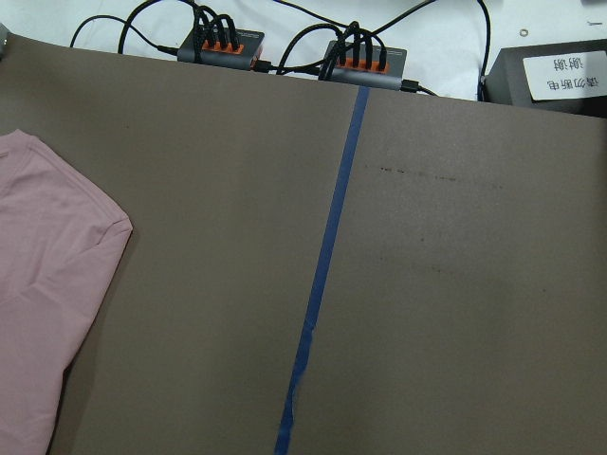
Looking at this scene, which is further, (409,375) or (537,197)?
(537,197)

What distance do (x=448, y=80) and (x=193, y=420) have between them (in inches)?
17.45

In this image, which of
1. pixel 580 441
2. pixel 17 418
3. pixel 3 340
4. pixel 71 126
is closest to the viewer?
pixel 580 441

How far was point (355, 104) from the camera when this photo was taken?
1.322 ft

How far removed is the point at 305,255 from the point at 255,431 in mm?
143

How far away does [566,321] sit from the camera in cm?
33.5

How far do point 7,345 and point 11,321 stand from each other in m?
0.020

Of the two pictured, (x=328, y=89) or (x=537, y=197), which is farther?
(x=328, y=89)

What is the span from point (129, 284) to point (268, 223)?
13.2cm

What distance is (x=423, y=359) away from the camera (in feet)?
1.111

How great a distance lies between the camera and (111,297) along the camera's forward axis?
380mm

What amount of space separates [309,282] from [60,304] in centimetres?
21.7

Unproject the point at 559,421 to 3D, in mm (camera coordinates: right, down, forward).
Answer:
(185, 142, 318)

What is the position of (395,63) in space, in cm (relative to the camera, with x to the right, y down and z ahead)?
(10.2, -18.2, 49.3)

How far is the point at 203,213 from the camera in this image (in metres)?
0.391

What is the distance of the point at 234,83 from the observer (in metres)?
0.423

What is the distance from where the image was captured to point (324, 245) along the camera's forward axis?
37.1 centimetres

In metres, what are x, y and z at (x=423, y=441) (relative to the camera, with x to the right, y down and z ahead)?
(0.088, 0.159, 0.323)

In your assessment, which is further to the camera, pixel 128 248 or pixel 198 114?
pixel 198 114

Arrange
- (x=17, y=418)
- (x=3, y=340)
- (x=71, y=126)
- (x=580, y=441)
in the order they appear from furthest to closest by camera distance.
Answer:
1. (x=71, y=126)
2. (x=3, y=340)
3. (x=17, y=418)
4. (x=580, y=441)

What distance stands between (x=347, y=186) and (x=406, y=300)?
10.9 cm

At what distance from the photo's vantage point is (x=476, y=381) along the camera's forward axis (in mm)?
331

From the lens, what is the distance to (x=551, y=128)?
14.89 inches
